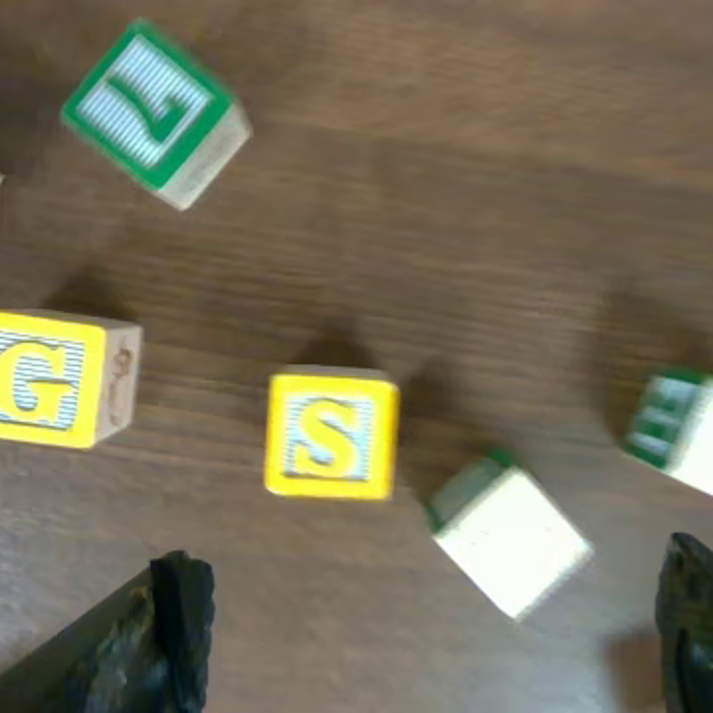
Holding the wooden block at pixel (52, 365) in place, does the gripper have to shift left to align with it horizontally? (yes/no) yes
If the gripper travels 100mm the way it's pointing, do its fingertips stop short of the point level with the wooden block at pixel (52, 365)? (yes/no) no
